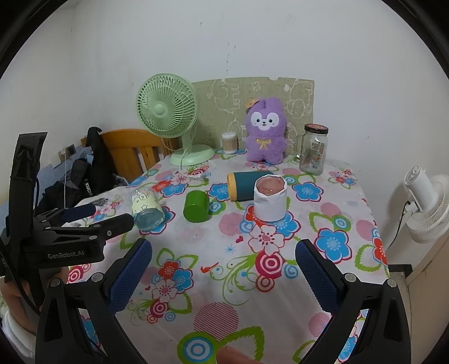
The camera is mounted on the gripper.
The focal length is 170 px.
**Does a band rising from the image's bottom edge touch the green cup before it touches the purple plush?**
Yes

**Which side of the purple plush is the green fan not on, left or right?**
Right

**If held right in front of the wrist camera, which would block more of the view, the green cup or the purple plush?**
The purple plush

**If the purple plush slid into the green fan, which way would the green fan get knocked from the camera's view, left or right?**
Left

**If the camera were focused on the purple plush, would switching to the green cup mean focusing farther away?**
No

**With focus locked on the purple plush, does the green cup sit behind the focus or in front of the focus?**
In front of the focus

